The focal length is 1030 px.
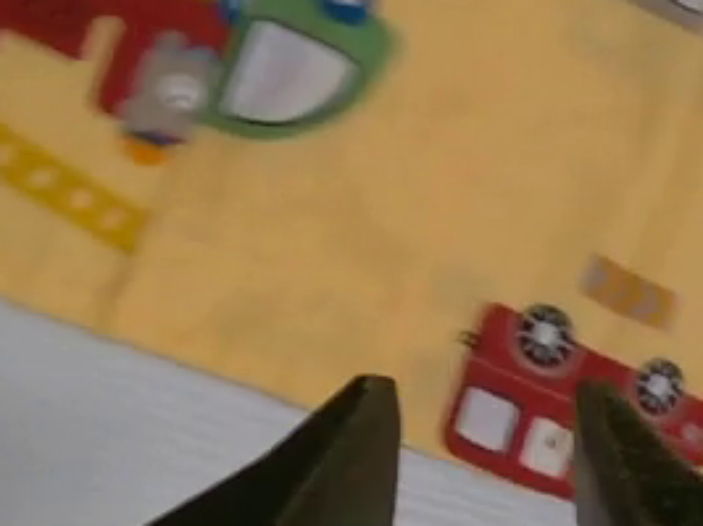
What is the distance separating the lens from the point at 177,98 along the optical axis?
294mm

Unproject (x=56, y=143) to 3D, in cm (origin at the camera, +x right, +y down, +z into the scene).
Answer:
(-7.6, -3.1, 28.6)

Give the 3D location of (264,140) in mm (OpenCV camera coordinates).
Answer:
(-24, -35, 300)

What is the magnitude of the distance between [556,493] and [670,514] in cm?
24.9

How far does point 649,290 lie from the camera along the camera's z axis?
33.5 centimetres

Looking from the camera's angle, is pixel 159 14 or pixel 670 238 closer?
pixel 159 14

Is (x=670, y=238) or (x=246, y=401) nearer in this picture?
(x=246, y=401)

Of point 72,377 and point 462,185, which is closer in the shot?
point 72,377

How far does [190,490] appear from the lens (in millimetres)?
300

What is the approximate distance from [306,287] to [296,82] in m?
0.059

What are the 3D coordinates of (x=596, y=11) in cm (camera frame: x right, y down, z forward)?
(7.9, -8.1, 32.6)

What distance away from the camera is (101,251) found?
11.42 inches

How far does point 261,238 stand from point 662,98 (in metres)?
0.141

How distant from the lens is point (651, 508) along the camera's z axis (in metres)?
0.091

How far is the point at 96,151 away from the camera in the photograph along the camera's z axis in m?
0.289

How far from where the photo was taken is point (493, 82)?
1.042ft

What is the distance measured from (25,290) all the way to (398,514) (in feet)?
0.408

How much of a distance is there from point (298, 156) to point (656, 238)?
0.403 ft

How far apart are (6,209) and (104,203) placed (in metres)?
0.024

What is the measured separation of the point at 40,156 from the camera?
0.937 ft

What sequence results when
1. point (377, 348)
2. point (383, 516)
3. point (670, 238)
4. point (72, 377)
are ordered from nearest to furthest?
point (383, 516) → point (72, 377) → point (377, 348) → point (670, 238)

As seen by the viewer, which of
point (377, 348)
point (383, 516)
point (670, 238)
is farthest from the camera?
point (670, 238)

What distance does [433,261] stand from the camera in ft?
1.032
